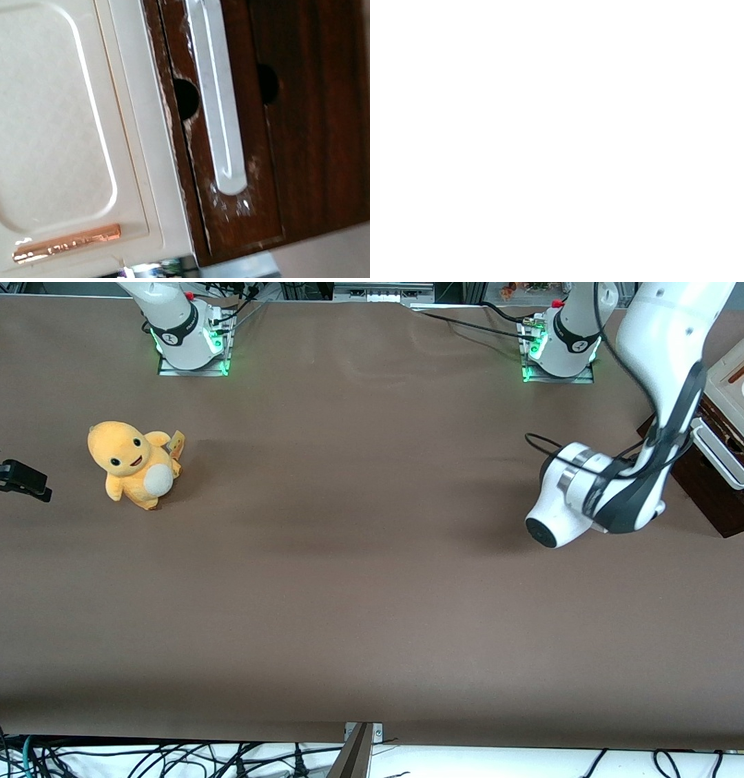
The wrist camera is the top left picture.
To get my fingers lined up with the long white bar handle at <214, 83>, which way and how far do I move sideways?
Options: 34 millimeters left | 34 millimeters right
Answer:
34 millimeters right
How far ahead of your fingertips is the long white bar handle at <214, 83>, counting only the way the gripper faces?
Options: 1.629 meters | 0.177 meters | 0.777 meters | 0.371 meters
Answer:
0.177 meters
